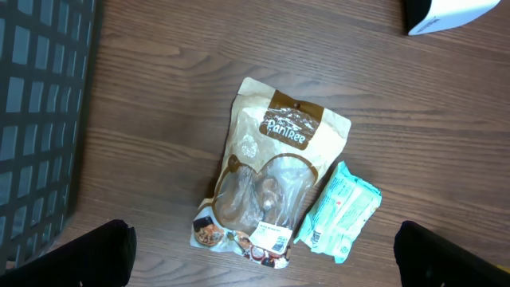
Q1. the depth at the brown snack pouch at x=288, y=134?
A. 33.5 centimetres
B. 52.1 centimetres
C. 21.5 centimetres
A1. A

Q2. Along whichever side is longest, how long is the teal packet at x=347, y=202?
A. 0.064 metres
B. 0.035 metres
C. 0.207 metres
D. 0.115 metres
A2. D

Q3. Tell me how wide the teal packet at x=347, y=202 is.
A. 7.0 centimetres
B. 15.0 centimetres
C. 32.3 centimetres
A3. A

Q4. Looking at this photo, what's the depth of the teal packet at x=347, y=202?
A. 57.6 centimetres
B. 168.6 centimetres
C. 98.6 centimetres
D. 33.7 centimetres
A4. D

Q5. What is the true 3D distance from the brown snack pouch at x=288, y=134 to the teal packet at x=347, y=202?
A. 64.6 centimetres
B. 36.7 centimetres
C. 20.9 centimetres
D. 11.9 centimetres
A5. D

